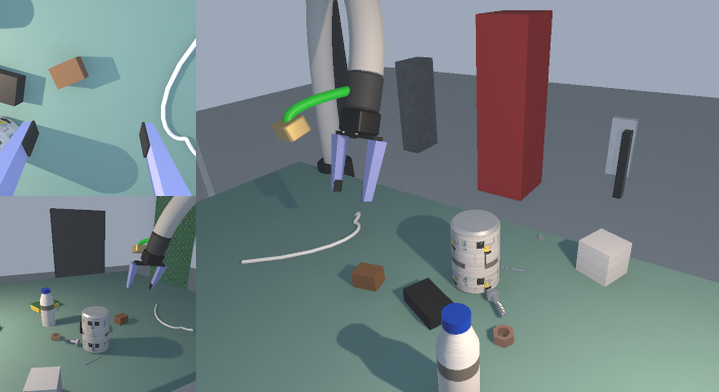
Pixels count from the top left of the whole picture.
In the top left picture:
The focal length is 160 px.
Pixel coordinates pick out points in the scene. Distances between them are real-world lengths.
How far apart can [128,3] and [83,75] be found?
0.109 meters

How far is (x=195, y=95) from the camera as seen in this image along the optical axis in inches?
9.03

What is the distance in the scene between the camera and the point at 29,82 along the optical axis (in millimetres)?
260

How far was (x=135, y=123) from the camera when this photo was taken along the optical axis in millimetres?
255

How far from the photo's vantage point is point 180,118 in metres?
0.242

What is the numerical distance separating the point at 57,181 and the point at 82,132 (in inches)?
4.54

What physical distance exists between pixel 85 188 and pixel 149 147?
25.0 cm

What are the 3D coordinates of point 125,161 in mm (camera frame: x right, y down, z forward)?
(46, 107, 276)

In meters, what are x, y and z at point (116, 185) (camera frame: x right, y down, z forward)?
(0.033, 0.157, 0.293)

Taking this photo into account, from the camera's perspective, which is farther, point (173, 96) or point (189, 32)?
point (173, 96)

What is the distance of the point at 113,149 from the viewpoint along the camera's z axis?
273mm

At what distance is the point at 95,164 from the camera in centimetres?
28.6

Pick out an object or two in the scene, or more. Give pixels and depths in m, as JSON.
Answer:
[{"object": "block", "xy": [68, 72], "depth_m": 0.218}]

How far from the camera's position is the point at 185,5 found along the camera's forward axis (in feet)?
0.659

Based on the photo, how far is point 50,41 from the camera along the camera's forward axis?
0.779 feet

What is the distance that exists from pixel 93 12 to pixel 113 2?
3.0 centimetres
